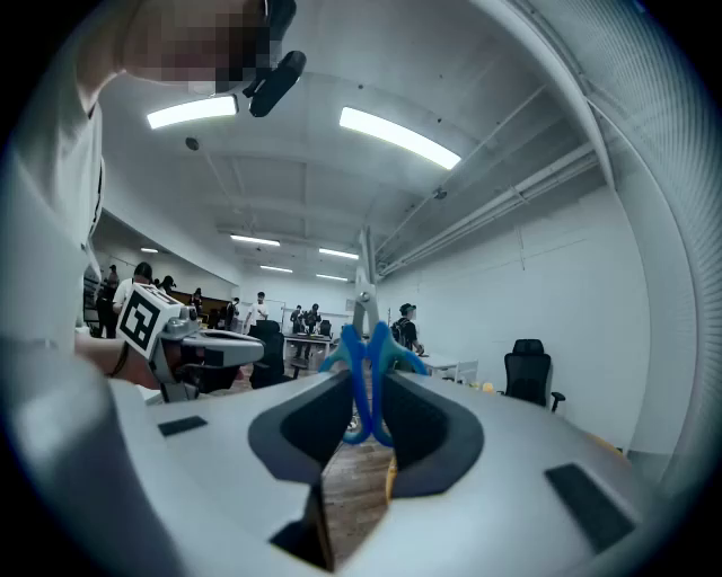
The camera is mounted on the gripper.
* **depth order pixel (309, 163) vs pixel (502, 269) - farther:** pixel (309, 163)
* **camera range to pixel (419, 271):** 4.3 m
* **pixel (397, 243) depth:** 4.7 m
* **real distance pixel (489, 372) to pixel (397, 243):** 3.8 m
